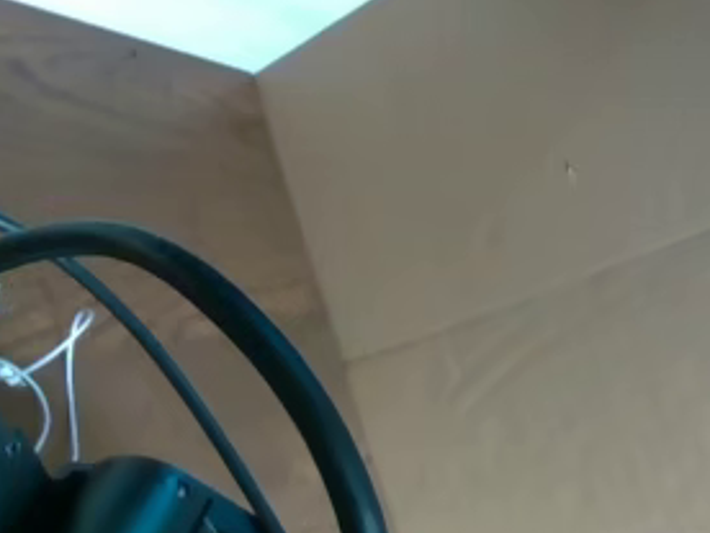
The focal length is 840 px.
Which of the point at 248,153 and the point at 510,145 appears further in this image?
the point at 248,153

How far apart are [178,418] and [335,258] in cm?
34.3

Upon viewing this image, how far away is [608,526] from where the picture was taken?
893 mm

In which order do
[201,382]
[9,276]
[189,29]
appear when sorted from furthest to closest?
[189,29] → [201,382] → [9,276]

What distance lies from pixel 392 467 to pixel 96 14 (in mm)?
619

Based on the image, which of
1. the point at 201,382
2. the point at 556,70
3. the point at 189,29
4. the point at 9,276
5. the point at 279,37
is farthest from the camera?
the point at 279,37

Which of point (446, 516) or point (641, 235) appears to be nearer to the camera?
point (641, 235)

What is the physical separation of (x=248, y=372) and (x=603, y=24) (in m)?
0.529

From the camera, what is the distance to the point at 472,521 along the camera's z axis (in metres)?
0.981

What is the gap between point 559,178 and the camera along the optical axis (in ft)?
3.015

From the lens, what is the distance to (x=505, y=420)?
957 millimetres

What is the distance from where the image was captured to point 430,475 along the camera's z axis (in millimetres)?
1010

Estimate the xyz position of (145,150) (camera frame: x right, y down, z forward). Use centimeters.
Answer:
(-22.2, -12.2, 91.4)

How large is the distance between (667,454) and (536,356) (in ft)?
0.576

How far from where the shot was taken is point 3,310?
0.694m

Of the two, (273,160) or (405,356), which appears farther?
(273,160)

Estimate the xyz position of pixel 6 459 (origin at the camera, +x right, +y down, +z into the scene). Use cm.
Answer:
(-11.7, 6.5, 28.2)

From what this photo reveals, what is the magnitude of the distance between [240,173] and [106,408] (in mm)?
392

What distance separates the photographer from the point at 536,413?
3.071 feet

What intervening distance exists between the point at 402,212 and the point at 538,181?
0.576 ft

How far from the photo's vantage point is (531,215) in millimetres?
936

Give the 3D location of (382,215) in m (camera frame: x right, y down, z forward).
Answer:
(0.035, -0.062, 1.039)

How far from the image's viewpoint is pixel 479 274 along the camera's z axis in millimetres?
970
